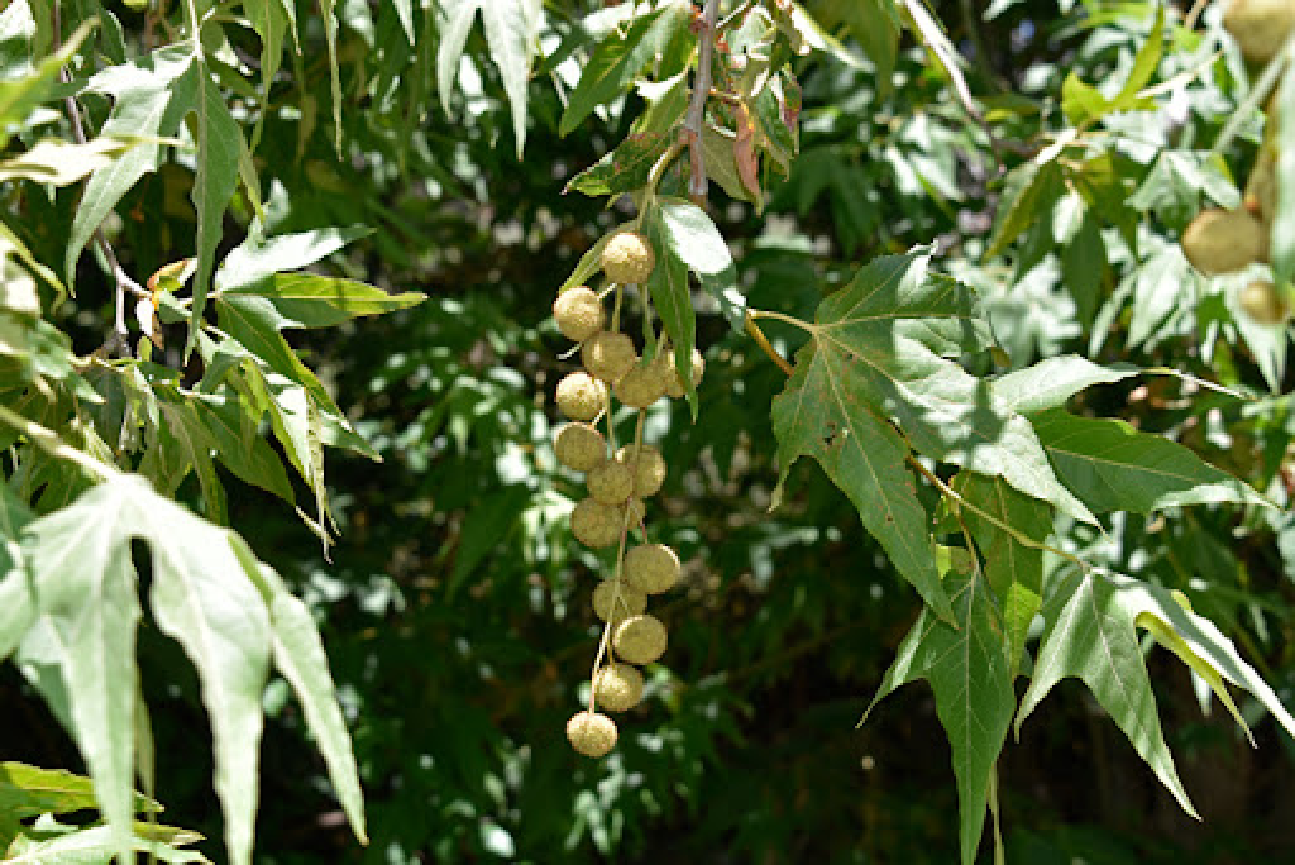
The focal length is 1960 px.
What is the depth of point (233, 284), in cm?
92.3
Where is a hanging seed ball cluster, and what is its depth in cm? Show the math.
Pixel: (615, 481)
Edge pixels: (610, 749), (615, 239)
Apparent size = √((615 - 610)² + (749 - 239)²) = 510 px
Actual size ≈ 23.0 cm
Depth = focal length × actual size / apparent size = 1960 × 23.0 / 510 = 88.4 cm
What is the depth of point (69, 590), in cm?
64.7
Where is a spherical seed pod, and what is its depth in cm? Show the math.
Pixel: (1222, 241)
Edge pixels: (1182, 246), (1263, 236)
Apparent size = √((1263 - 1182)² + (246 - 236)²) = 82 px
Actual size ≈ 2.4 cm
Depth = focal length × actual size / apparent size = 1960 × 2.4 / 82 = 57.4 cm
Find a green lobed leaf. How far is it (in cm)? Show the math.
Pixel: (309, 684)
Edge pixels: (241, 539), (368, 840)
Apparent size = √((368 - 241)² + (840 - 539)²) = 327 px
Actual size ≈ 11.4 cm
Depth = focal length × actual size / apparent size = 1960 × 11.4 / 327 = 68.3 cm
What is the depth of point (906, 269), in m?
0.880
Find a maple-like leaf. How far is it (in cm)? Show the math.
Pixel: (911, 395)
Edge pixels: (856, 276), (947, 613)
Apparent size = √((947 - 856)² + (613 - 276)²) = 349 px
Actual size ≈ 15.2 cm
Depth = focal length × actual size / apparent size = 1960 × 15.2 / 349 = 85.4 cm
